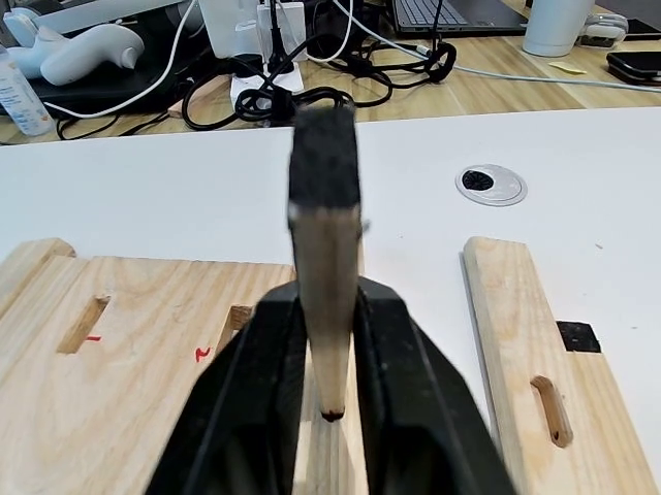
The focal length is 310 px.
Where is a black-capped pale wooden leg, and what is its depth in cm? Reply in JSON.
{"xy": [325, 254], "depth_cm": 5.8}
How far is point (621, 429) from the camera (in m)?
0.14
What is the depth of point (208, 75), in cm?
45.7
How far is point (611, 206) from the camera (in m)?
0.25
